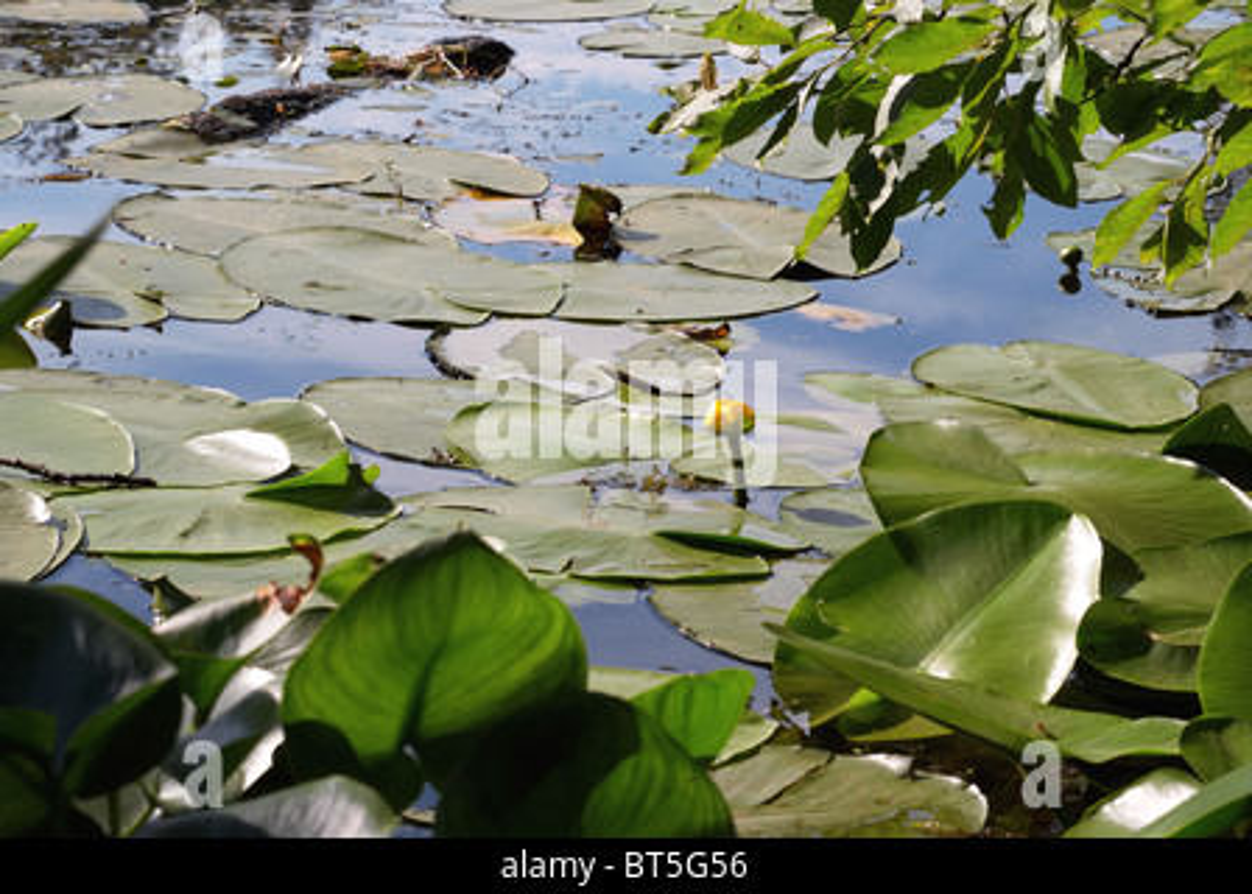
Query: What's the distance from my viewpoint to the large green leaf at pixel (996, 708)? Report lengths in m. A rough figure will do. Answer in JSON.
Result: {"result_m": 1.2}
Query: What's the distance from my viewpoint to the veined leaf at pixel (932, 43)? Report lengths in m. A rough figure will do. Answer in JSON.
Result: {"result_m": 1.3}
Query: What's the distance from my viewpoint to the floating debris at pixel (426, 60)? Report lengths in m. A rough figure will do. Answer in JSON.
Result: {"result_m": 3.3}
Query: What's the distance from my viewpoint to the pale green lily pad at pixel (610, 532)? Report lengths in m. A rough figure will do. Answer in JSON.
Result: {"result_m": 1.5}
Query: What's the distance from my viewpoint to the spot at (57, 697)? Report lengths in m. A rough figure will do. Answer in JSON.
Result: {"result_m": 0.9}
